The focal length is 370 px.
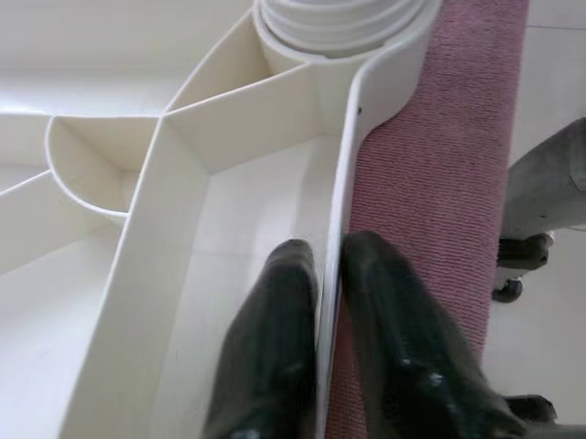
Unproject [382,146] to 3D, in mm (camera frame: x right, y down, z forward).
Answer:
(32, -27, 141)

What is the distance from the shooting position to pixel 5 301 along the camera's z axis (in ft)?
0.53

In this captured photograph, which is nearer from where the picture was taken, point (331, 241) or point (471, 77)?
point (331, 241)

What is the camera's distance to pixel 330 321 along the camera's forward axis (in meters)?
0.08

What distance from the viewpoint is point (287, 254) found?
8.1cm

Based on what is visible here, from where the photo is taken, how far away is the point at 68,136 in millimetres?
151

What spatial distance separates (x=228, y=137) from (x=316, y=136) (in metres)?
0.04

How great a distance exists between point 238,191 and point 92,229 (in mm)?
68

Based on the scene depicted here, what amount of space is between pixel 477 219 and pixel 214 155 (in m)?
0.10

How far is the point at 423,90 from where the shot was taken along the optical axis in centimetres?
14.7

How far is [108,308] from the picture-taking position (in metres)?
0.10

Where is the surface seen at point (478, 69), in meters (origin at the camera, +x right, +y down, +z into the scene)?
(0.071, -0.058, 0.146)

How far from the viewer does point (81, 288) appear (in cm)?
15.6

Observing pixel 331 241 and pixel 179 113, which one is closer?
pixel 331 241

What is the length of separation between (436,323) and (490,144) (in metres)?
0.09

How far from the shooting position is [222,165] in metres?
0.16

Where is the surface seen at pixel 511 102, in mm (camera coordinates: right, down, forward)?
(80, -43, 138)

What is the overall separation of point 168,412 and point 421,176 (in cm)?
11.8

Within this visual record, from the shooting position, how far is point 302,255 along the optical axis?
81mm

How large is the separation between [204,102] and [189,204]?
4.0 centimetres
